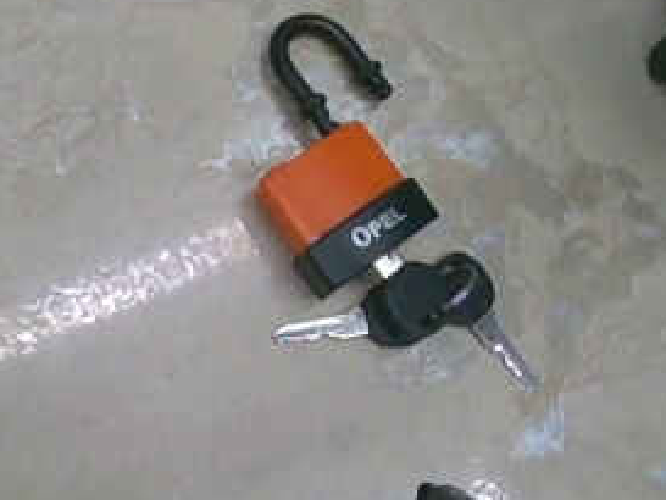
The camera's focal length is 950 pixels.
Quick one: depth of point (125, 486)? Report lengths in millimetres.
277 mm.
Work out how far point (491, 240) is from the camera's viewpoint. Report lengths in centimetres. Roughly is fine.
34 cm.
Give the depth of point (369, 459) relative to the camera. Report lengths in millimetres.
307 mm.
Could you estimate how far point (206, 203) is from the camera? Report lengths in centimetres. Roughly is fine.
31 cm.
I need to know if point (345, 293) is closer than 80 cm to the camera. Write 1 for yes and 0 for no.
1
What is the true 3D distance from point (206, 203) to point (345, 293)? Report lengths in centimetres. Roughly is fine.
5 cm.
